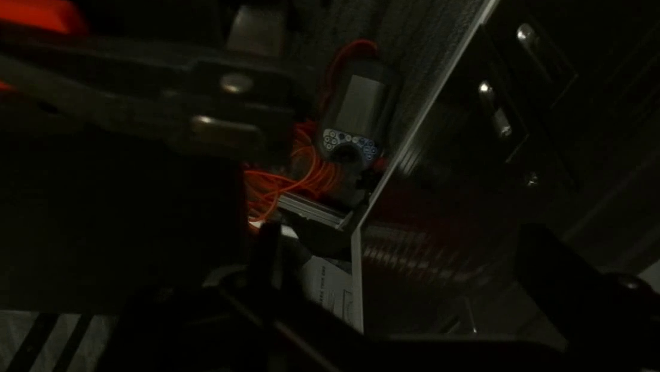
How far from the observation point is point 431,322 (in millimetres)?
679

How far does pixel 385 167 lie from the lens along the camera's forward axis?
1.111 meters

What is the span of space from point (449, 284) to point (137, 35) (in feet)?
1.990

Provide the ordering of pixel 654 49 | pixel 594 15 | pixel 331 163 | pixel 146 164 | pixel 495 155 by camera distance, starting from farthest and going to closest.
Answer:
pixel 331 163
pixel 495 155
pixel 594 15
pixel 654 49
pixel 146 164

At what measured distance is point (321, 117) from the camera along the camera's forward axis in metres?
1.121

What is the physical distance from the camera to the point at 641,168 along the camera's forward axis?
416 millimetres

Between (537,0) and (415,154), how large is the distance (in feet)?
1.209

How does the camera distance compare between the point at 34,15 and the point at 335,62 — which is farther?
the point at 335,62

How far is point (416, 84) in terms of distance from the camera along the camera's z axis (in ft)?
3.645

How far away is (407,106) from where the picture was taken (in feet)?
3.735

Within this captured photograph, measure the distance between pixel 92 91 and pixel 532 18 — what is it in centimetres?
69.5

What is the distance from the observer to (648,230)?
393 mm

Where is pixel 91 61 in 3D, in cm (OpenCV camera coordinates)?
(-6.6, -3.5, 12.0)

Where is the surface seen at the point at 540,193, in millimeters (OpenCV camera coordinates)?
(252, 9, 534)

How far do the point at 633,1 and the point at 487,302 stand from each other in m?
0.380

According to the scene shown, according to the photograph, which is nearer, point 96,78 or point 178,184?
point 96,78

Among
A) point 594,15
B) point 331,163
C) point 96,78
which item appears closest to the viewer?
point 96,78

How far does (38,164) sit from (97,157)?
26 mm

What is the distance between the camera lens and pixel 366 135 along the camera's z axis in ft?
3.625

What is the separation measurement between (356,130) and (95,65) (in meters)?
0.992

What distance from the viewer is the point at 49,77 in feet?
0.375

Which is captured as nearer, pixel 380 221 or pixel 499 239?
pixel 499 239

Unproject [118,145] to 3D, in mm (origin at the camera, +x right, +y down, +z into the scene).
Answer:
(-83, -16, 169)
